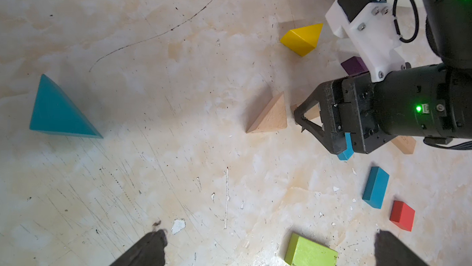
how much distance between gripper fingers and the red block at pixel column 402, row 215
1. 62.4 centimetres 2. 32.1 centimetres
2

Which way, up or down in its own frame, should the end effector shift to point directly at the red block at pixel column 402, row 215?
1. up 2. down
2

